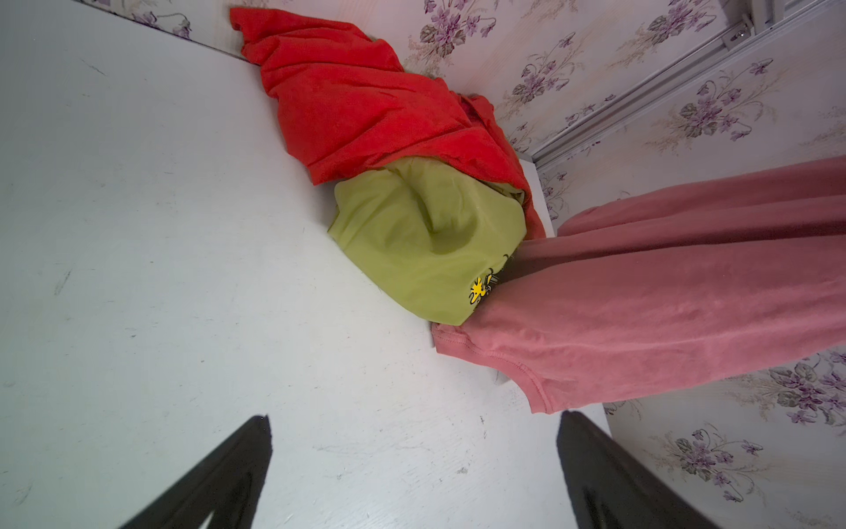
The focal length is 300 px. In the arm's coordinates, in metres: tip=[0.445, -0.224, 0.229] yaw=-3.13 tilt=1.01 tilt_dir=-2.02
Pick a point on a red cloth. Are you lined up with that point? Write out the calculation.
Red cloth: at (362, 114)
Going straight down, the gripper lands at: (268, 408)
Gap right in the picture ~ 0.025 m
Gap up in the picture ~ 0.256 m
Picture right, in the arm's axes = (cos(yaw), sin(yaw)) = (cos(-3.13), sin(-3.13)) = (-1.000, -0.012)
Picture up, in the arm's axes = (-sin(yaw), cos(yaw)) = (0.012, -1.000)
Move = gap right * picture right + gap up * picture up = 0.025 * (-1.000, -0.012) + 0.256 * (0.012, -1.000) = (-0.022, -0.256) m
New position = tip + move = (0.445, -0.224) + (-0.022, -0.256) = (0.423, -0.480) m
Length of the move = sqrt((-0.022)**2 + (-0.256)**2) = 0.257 m
Lined up (within 0.02 m)? 0.257 >= 0.02, so no
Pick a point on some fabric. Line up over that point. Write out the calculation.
Fabric: at (685, 287)
Going straight down, the gripper lands at: (268, 408)
Gap right in the picture ~ 0.239 m
Gap up in the picture ~ 0.081 m
Picture right, in the arm's axes = (cos(yaw), sin(yaw)) = (cos(-3.13), sin(-3.13)) = (-1.000, -0.012)
Picture up, in the arm's axes = (-sin(yaw), cos(yaw)) = (0.012, -1.000)
Move = gap right * picture right + gap up * picture up = 0.239 * (-1.000, -0.012) + 0.081 * (0.012, -1.000) = (-0.238, -0.084) m
New position = tip + move = (0.445, -0.224) + (-0.238, -0.084) = (0.207, -0.308) m
Length of the move = sqrt((-0.238)**2 + (-0.084)**2) = 0.252 m
Lined up before the move (within 0.02 m)? 0.252 >= 0.02, so no
